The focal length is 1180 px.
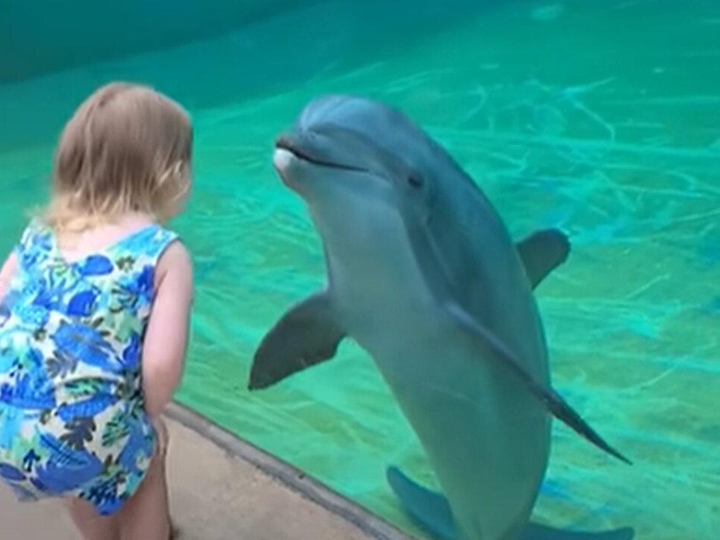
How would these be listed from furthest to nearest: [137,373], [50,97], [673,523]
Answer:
[50,97] → [673,523] → [137,373]

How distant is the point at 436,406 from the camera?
2.84 m

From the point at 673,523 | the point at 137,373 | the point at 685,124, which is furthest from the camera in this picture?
the point at 685,124

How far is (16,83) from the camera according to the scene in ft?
26.6

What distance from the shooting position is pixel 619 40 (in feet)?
25.4

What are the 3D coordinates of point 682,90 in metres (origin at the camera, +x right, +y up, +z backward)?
(1.81, 1.01, -6.65)

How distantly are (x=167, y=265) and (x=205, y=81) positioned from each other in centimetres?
595

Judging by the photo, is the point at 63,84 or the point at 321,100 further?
the point at 63,84

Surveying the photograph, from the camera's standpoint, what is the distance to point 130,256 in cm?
238

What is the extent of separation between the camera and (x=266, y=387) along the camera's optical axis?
3.10 meters

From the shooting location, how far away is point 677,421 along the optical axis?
146 inches

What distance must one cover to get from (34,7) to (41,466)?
6.42 meters

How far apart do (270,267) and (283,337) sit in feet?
5.47

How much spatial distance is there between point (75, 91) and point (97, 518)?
5.47 metres

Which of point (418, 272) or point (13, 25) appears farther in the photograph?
point (13, 25)

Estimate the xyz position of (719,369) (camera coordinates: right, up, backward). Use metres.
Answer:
(1.18, -0.33, -3.90)

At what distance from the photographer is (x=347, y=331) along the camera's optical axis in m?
2.81

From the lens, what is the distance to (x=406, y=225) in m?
2.55

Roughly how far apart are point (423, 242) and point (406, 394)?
465 mm

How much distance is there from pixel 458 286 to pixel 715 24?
5983mm

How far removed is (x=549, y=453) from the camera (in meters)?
3.10

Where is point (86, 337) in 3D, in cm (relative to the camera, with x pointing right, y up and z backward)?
(-54, -13, -234)

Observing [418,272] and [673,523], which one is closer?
[418,272]
